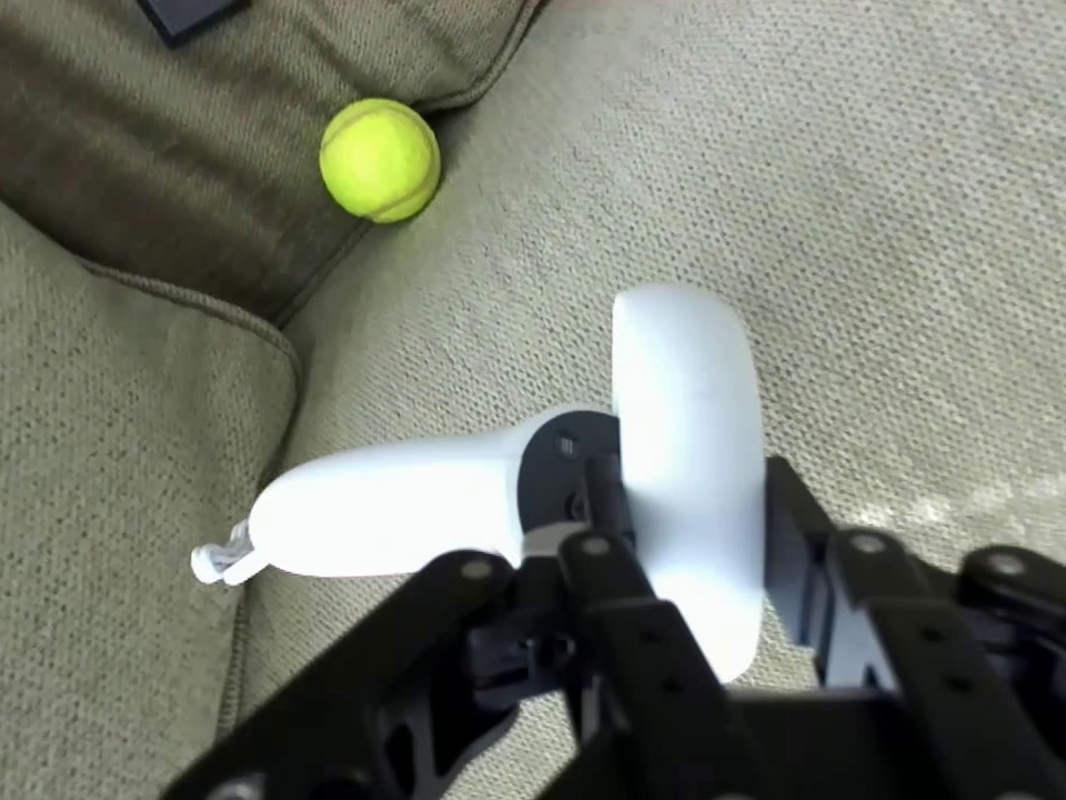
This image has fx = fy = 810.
the darker seat cushion @ (x=182, y=161) distance from the fuzzy yellow-green tennis ball @ (x=380, y=161) (cm): 10.3
the fuzzy yellow-green tennis ball grasp width (cm): 6.2
closer to camera (the back cushion @ (x=39, y=446) vs the darker seat cushion @ (x=182, y=161)): back cushion
